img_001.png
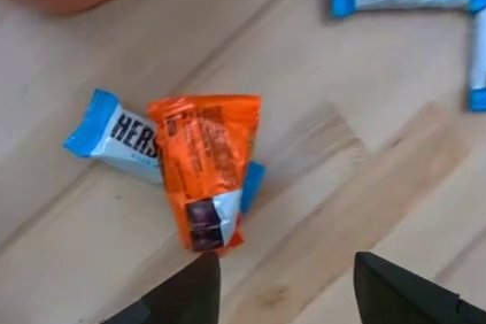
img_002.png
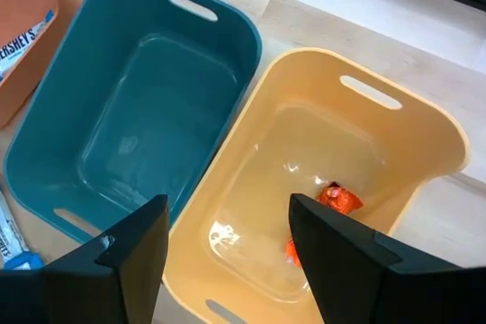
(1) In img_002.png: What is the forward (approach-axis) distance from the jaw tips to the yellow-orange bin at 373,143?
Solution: The yellow-orange bin at 373,143 is 14.9 cm ahead.
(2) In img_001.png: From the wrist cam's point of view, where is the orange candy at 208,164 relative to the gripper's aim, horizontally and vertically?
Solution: Shift it 3.1 cm to the left and 1.4 cm up.
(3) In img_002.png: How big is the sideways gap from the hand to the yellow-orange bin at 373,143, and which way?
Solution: 13.3 cm to the right, approximately.
